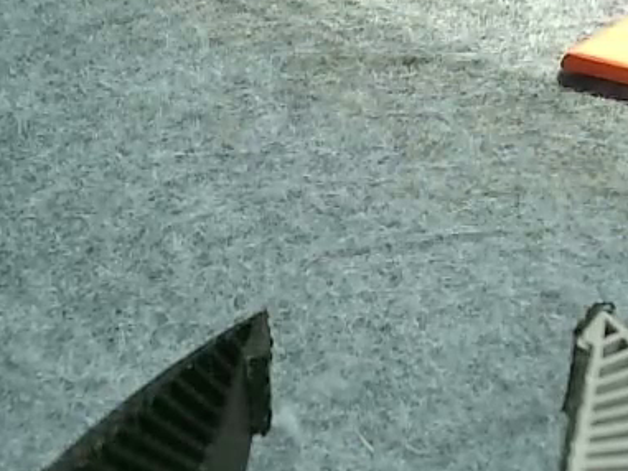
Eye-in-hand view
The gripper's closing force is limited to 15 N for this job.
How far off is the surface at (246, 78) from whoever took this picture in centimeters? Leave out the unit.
19.0

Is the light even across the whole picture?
No, it is brighter towards the top right than elsewhere.

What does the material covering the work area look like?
It looks like a bluish-grey, felt-like fabric with visible fibres.

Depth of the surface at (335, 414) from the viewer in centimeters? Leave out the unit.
17.1

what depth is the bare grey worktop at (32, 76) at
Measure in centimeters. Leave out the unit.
19.1

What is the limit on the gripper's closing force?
15 N

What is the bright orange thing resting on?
The orange piece is lying on the grey, fuzzy surface.

